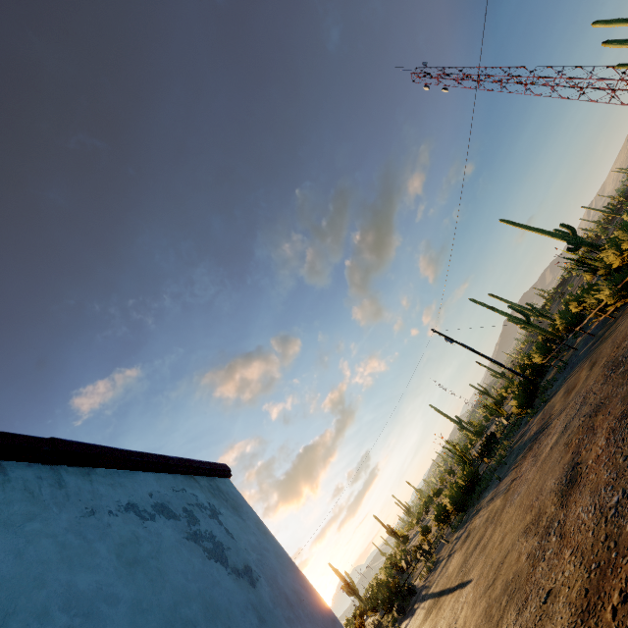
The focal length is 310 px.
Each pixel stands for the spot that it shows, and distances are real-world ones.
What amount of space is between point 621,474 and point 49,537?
785 centimetres

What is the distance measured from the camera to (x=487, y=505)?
1595 cm

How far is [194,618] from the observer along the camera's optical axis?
261 centimetres

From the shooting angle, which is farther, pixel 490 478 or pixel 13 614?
pixel 490 478

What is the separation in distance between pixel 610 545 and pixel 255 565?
499cm

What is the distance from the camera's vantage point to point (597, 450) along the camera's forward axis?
679 cm

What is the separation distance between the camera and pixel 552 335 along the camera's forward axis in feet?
97.8

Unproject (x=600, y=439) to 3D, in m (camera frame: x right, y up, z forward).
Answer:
(6.39, -2.80, 7.02)

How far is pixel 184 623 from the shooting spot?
2.50m

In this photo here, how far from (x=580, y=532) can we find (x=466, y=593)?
6.59 meters

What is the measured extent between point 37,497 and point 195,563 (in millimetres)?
1583

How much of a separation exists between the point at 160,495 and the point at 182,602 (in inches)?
51.0

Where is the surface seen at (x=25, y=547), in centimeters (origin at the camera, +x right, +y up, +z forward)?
(-198, -160, 215)

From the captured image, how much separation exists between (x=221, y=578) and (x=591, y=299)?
21.1 meters

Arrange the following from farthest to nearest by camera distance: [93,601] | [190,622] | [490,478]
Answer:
[490,478] > [190,622] > [93,601]

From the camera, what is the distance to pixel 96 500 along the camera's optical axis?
2943mm

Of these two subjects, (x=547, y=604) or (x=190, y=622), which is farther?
(x=547, y=604)

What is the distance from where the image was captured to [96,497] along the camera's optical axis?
2.98m

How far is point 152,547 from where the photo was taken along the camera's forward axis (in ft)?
9.65

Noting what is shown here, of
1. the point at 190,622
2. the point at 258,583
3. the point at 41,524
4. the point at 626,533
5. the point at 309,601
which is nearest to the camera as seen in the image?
the point at 41,524

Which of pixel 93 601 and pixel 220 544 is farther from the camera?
pixel 220 544

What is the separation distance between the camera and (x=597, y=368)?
41.0ft

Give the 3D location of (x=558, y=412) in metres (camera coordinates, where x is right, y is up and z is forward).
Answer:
(10.83, -4.36, 13.89)
